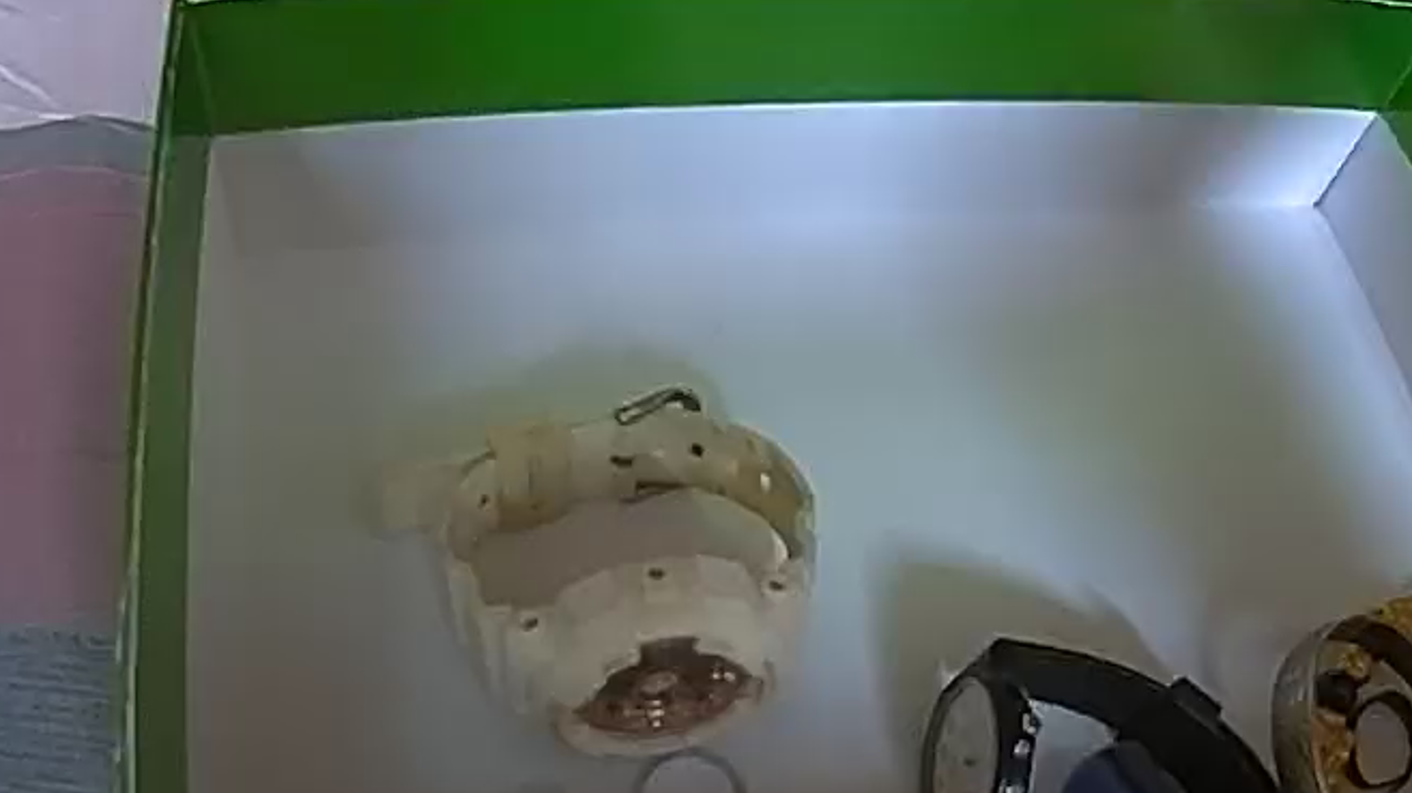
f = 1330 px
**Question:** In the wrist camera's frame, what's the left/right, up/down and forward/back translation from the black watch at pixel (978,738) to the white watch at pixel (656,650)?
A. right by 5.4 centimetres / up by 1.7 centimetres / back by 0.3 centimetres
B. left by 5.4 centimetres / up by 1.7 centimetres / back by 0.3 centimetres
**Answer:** B

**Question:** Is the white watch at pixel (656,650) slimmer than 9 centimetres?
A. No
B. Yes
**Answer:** B

